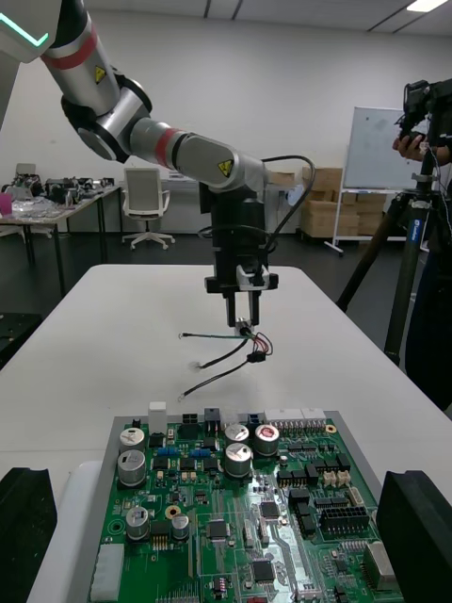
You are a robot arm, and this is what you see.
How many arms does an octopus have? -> Eight arms
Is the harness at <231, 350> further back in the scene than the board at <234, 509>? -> Yep
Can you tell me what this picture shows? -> A robot arm holds a bundle of wires over a white table, with a green circuit board in front and a person beside a tripod on the right.
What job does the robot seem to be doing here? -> A robot arm seems to be handling a bundle of wires near a circuit board.
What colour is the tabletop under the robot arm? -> White
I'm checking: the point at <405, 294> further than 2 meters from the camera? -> Nope
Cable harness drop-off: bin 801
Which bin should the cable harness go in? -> The cable harness should go in bin 801.
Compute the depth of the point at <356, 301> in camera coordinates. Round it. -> Approximately 3.33 meters
